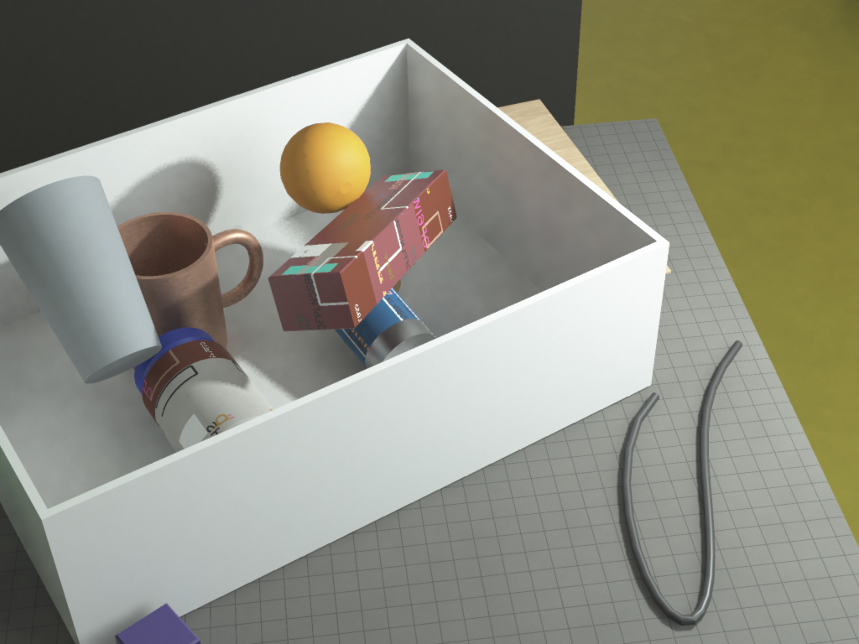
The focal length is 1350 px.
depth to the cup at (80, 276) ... 0.80 metres
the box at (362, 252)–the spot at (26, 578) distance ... 0.27 metres
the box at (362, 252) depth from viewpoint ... 0.82 metres
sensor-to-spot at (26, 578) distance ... 0.79 metres
